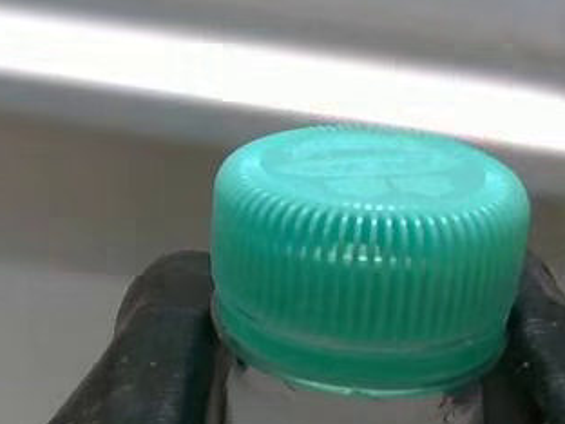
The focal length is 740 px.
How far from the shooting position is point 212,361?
0.228ft

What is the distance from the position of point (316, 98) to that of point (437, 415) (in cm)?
6.8

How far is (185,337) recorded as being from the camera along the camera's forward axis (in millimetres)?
70

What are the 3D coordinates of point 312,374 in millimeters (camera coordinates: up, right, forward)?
(-15, 3, 67)

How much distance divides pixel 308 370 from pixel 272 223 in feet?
0.05

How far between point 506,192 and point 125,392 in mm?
41

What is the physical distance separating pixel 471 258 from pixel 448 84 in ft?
0.23

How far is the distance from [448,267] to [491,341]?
1.1cm

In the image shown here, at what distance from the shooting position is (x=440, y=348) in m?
0.07

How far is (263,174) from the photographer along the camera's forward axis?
0.238 feet

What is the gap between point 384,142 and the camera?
0.289 feet

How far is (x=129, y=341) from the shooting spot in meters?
0.07

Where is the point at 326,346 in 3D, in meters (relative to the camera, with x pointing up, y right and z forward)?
(-0.012, 0.004, 0.066)

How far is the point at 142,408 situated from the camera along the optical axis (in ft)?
0.20

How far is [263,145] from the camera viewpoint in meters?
0.08

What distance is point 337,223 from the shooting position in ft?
0.21

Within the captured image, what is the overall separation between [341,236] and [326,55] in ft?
0.24

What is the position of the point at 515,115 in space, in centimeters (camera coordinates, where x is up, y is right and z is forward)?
(1.7, 4.1, 12.6)
